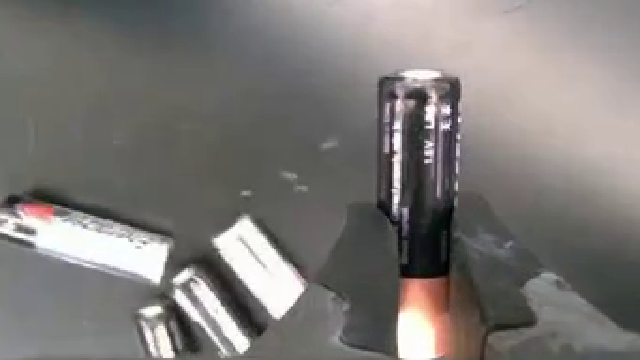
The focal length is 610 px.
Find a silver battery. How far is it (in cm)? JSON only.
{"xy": [271, 278], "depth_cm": 17.4}
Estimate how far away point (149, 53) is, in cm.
17.0
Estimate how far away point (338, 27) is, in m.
0.17
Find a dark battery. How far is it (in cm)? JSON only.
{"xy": [417, 90], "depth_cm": 9.4}
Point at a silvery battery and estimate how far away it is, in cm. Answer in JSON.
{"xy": [66, 235], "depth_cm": 17.2}
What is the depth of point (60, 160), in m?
0.17
